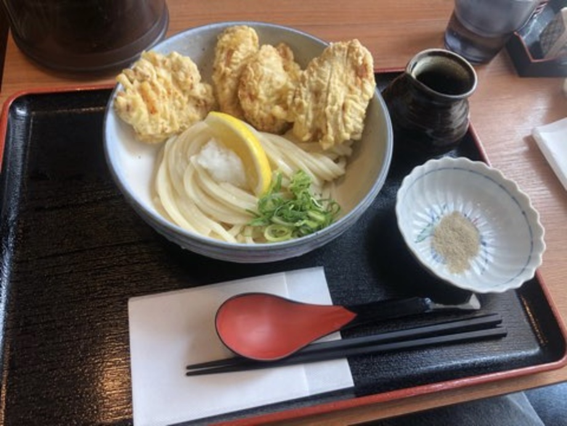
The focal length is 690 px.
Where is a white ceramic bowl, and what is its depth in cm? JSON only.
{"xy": [350, 187], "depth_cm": 50.9}
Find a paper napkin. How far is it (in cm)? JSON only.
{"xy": [198, 341], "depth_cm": 45.8}
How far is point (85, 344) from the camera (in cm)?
45.5
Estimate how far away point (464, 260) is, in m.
0.514
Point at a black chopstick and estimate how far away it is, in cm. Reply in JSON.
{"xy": [368, 346], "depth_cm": 46.5}
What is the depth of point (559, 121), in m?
0.618
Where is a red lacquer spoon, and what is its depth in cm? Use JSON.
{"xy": [302, 320], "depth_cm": 46.8}
